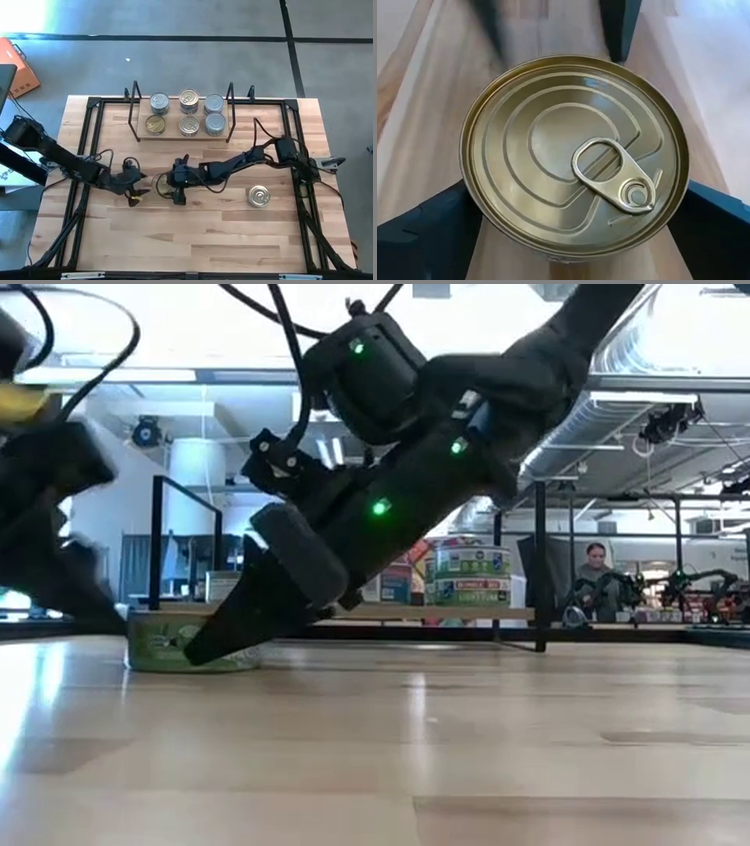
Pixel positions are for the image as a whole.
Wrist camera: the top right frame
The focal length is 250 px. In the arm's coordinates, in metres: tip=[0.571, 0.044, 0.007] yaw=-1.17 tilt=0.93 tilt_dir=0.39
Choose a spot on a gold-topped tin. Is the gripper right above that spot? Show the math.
Gold-topped tin: at (574, 155)
Spot straight below the gripper: (574, 183)
Offset right in the image ≈ -0.003 m
Offset up in the image ≈ -0.002 m
Image right, in the arm's axes = (cos(yaw), sin(yaw)) = (cos(-1.17), sin(-1.17)) = (0.390, -0.921)
Image up, in the arm's axes = (-sin(yaw), cos(yaw)) = (0.921, 0.390)
Move = offset right * image right + offset up * image up = -0.003 * (0.390, -0.921) + (-0.002) * (0.921, 0.390) = (-0.003, 0.002) m
New position = tip + move = (0.571, 0.044) + (-0.003, 0.002) = (0.568, 0.046) m
Distance to move = sqrt((-0.003)^2 + 0.002^2) = 0.004 m
Lined up (within 0.02 m)? 0.004 < 0.02, so yes
